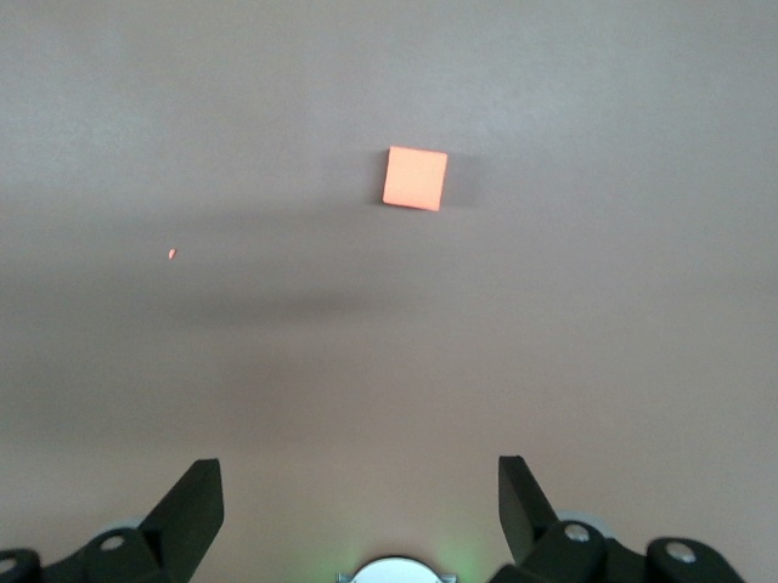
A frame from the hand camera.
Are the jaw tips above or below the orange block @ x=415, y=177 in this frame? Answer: Below
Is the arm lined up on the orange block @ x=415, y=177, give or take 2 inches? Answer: No
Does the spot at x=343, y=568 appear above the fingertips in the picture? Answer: No
